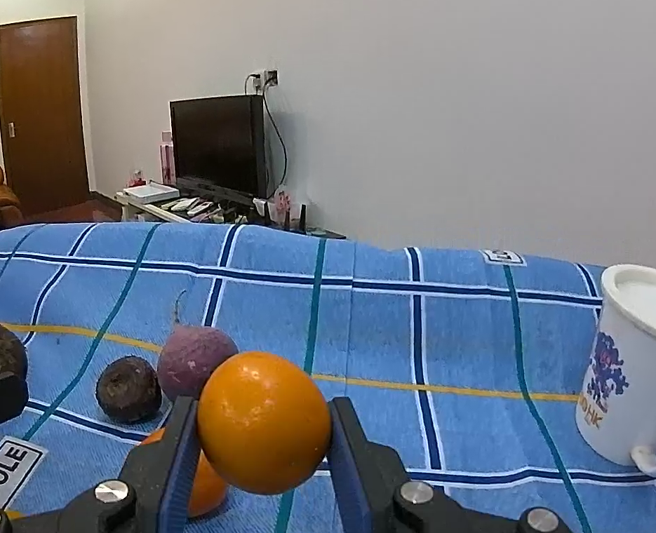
Estimate how far from the lens the spot at pixel 63,160 is. A rough figure will do.
Answer: Somewhere near 3.7 m.
Work out whether the spot at pixel 275,142 or the spot at pixel 359,501 is the more distant one.
Answer: It's the spot at pixel 275,142.
depth of the spot at pixel 209,183
A rough figure will do.
Answer: The spot at pixel 209,183 sits about 2.0 m away.
When you look at this photo, can you tell me which of the two, the spot at pixel 146,501 or the spot at pixel 257,55, is positioned farther away from the camera that took it?
Answer: The spot at pixel 257,55, it's more distant.
Taking 6.6 m as the threshold, is the spot at pixel 2,177 beyond it from the camera? Reply YES or NO.
Answer: NO
